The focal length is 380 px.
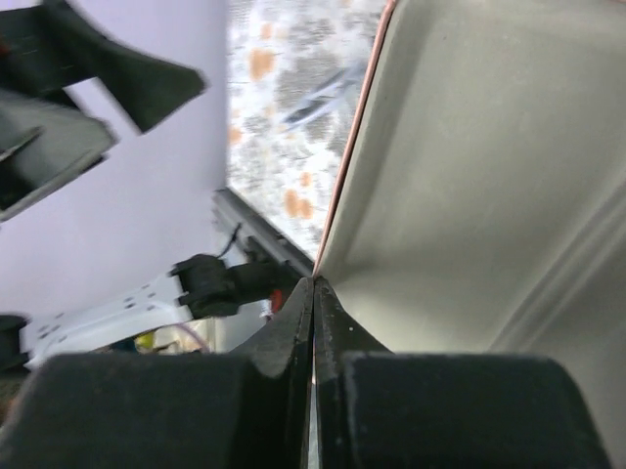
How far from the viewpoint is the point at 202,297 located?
0.521 meters

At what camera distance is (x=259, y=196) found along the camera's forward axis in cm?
63.0

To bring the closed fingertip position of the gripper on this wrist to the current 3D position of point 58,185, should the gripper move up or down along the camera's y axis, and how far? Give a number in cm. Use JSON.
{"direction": "up", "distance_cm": 4.7}

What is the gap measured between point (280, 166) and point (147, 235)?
15.99 inches

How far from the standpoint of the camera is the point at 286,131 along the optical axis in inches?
20.49

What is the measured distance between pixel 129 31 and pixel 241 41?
19.8 cm

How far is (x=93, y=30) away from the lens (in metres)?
0.256

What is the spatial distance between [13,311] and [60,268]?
11.5 centimetres

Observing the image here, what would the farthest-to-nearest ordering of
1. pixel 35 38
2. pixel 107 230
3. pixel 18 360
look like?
pixel 107 230 > pixel 18 360 > pixel 35 38

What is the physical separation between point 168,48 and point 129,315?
471mm

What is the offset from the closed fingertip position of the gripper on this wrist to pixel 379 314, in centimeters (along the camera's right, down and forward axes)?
(2.8, 1.3, 1.5)

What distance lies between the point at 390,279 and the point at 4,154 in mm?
196

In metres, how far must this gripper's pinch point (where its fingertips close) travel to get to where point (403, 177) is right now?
0.057

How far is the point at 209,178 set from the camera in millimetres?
817

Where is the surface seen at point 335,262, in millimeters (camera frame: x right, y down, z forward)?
(7, 10, 158)

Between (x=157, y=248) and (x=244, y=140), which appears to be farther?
(x=157, y=248)

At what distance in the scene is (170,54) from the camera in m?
0.678

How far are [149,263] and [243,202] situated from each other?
285mm

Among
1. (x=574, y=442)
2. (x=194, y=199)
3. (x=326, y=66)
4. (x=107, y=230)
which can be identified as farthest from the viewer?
(x=194, y=199)

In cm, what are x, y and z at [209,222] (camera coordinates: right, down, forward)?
(-24.2, -3.7, 86.4)

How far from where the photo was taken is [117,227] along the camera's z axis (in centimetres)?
76.3

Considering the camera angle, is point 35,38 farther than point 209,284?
No

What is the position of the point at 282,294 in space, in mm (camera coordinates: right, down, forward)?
(-54, 87, 597)

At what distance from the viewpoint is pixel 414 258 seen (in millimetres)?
158

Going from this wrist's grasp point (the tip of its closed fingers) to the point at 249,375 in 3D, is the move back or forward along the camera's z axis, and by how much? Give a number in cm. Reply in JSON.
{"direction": "back", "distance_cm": 11.4}

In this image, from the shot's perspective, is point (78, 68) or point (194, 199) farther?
point (194, 199)

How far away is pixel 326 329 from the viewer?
9.1 cm
